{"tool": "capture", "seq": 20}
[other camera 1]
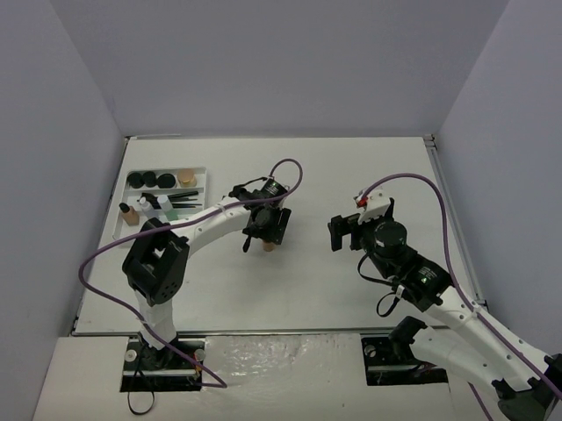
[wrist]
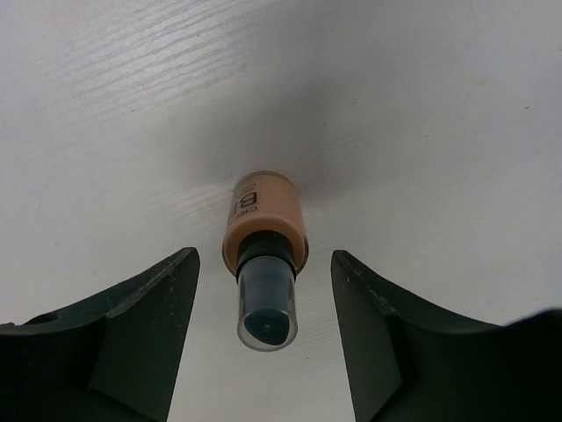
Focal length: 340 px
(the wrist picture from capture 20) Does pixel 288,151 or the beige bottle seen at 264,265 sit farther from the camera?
Of pixel 288,151 and the beige bottle seen at 264,265, the one sitting further away is pixel 288,151.

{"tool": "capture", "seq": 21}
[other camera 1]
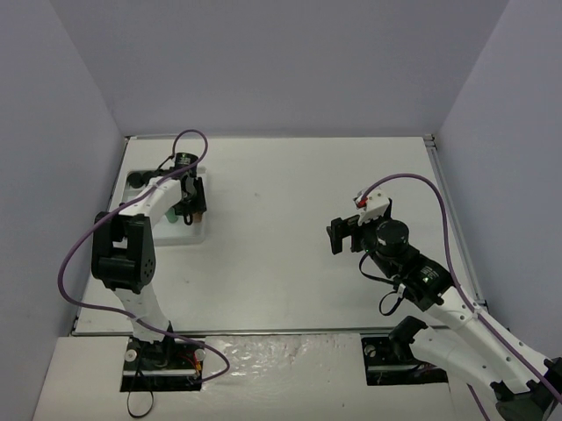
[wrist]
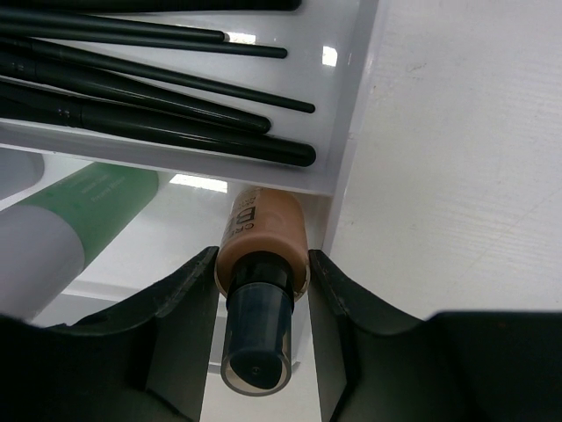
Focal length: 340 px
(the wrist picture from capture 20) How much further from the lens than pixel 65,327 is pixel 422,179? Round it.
The depth gap between pixel 65,327 and the farther pixel 422,179 is 12 cm.

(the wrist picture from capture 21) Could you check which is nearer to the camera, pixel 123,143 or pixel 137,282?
For pixel 123,143 versus pixel 137,282, closer to the camera is pixel 123,143.

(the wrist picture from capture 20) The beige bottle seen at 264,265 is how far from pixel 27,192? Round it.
The distance from pixel 27,192 to the beige bottle seen at 264,265 is 14 cm.

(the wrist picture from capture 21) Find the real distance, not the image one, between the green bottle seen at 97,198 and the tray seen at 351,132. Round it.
From the green bottle seen at 97,198 to the tray seen at 351,132 it is 11 cm.

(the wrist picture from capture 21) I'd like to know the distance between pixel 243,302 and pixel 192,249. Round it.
Pixel 243,302 and pixel 192,249 are 10 cm apart.

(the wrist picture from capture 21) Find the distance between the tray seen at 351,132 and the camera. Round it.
The tray seen at 351,132 has a depth from the camera of 16 cm.

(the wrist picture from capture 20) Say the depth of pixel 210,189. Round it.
Pixel 210,189 is at a depth of 18 cm.

